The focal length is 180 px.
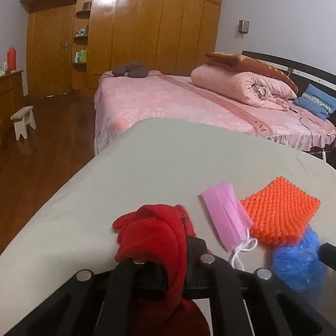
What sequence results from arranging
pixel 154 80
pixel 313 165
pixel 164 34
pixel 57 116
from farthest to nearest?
pixel 164 34
pixel 57 116
pixel 154 80
pixel 313 165

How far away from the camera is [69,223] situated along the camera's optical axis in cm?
17.7

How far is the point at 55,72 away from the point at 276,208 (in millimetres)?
3666

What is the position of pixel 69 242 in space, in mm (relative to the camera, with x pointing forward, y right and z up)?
(159, -104, -76)

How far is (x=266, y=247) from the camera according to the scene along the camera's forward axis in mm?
175

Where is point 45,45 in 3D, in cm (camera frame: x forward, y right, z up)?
(214.9, -219.6, 221.7)

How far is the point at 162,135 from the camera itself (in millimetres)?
379

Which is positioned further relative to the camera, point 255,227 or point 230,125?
point 230,125

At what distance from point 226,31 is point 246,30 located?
56.1cm

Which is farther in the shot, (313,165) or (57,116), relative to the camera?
(57,116)

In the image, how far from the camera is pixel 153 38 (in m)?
2.486

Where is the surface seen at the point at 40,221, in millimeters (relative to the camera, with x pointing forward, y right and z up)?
(171, -151, -61)

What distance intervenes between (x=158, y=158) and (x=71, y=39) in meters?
3.315

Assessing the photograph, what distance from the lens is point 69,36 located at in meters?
2.178

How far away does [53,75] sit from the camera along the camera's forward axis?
2.544 metres

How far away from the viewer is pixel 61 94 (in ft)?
9.243

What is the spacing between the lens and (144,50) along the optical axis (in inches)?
100.88

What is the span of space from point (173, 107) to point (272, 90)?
0.836m

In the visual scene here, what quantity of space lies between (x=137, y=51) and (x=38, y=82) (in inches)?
75.57

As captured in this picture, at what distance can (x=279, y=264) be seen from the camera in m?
0.137

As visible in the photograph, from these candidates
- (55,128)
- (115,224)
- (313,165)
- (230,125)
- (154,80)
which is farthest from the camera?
(55,128)

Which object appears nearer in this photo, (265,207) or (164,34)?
(265,207)

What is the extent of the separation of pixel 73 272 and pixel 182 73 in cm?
345.0
